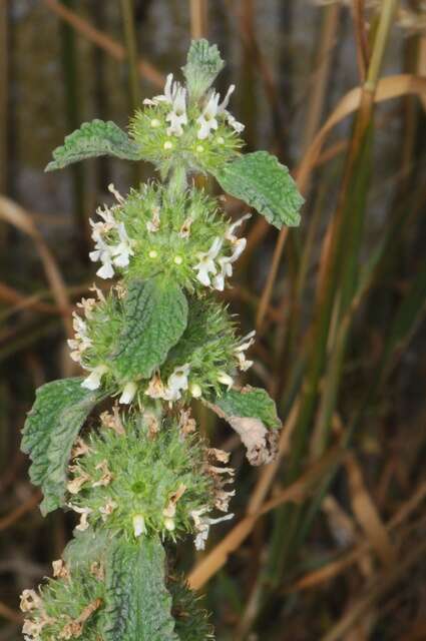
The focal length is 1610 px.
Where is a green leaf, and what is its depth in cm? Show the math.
Position in the image: (55, 434)
Endpoints: (41, 511), (68, 379)
Size in pixels = √((68 - 41)² + (511 - 379)²) = 135 px
Physical size ≈ 1.5 cm
Depth = focal length × physical size / size in pixels = 1610 × 1.5 / 135 = 17.9 cm
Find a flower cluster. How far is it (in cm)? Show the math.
Position in the image: (182, 364)
Endpoints: (68, 342), (251, 362)
Size in pixels = √((251 - 68)² + (362 - 342)²) = 184 px
Physical size ≈ 2.0 cm
Depth = focal length × physical size / size in pixels = 1610 × 2.0 / 184 = 17.5 cm
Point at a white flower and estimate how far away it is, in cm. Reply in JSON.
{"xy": [229, 264], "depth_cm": 17.3}
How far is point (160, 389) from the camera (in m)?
0.17
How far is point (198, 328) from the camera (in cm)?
18.0
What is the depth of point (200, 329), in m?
0.18
